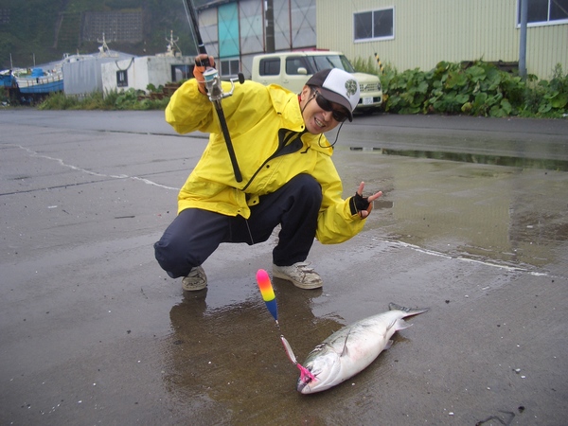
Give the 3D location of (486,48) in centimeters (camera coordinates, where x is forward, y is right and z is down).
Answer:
(1842, 600, -487)

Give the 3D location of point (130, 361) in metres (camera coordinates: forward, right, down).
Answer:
(2.98, -0.74, 0.71)

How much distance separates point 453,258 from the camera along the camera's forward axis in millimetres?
4234

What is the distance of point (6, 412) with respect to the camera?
257 cm

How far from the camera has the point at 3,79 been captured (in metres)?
46.7

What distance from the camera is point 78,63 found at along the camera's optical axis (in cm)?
3944

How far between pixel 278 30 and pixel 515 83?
1350 cm

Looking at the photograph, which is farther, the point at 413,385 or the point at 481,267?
the point at 481,267

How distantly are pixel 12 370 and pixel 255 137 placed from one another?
173 cm

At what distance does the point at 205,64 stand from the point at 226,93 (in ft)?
0.58

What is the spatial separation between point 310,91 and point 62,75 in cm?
4180

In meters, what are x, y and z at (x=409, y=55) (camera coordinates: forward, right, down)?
(20.53, 4.15, -5.21)

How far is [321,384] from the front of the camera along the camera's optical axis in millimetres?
2596

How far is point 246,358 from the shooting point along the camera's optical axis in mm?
2979

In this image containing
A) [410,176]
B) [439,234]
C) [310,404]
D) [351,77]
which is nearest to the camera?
[310,404]

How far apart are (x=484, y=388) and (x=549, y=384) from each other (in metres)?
0.28

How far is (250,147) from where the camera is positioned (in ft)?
11.6

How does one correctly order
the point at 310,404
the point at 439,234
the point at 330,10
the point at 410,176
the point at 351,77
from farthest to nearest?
the point at 330,10, the point at 410,176, the point at 439,234, the point at 351,77, the point at 310,404

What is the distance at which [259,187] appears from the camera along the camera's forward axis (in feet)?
12.0

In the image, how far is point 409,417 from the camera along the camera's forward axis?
2.44 meters

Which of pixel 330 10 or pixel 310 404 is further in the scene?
pixel 330 10

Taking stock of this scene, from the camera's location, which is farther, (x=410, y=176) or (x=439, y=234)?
(x=410, y=176)

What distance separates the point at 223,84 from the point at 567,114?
13.3 meters
